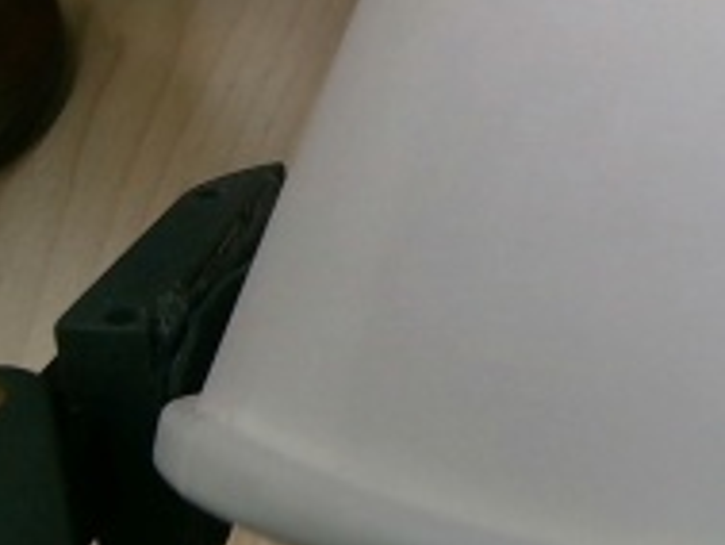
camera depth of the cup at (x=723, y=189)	5.2 centimeters
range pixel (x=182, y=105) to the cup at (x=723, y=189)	21.2 centimeters
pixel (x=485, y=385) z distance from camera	5.4 centimeters
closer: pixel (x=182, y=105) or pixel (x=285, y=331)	pixel (x=285, y=331)
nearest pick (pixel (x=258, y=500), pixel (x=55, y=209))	pixel (x=258, y=500)
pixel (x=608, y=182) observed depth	5.4 centimeters
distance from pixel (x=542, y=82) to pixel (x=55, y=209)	19.3 centimeters
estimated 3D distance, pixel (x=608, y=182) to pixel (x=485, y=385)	1.6 centimeters
